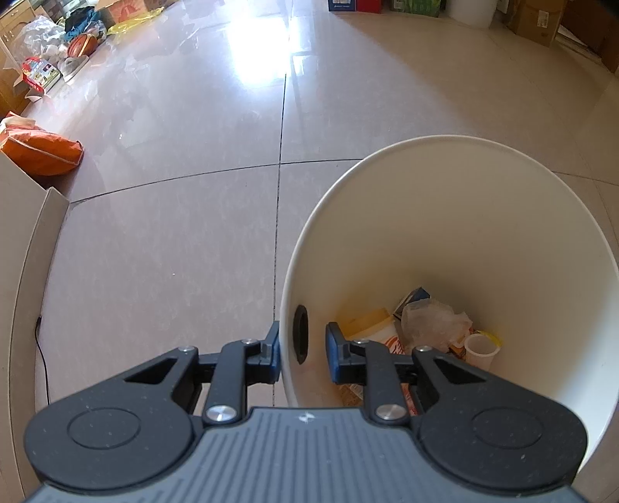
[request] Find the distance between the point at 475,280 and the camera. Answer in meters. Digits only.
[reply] 0.259
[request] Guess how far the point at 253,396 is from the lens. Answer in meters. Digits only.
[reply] 0.367
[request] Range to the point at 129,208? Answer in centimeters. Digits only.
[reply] 50.9
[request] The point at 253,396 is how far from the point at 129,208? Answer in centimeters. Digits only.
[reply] 43.1
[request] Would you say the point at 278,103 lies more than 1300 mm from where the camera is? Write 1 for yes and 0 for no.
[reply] 0
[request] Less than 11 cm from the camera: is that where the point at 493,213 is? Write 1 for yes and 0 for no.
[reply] 0
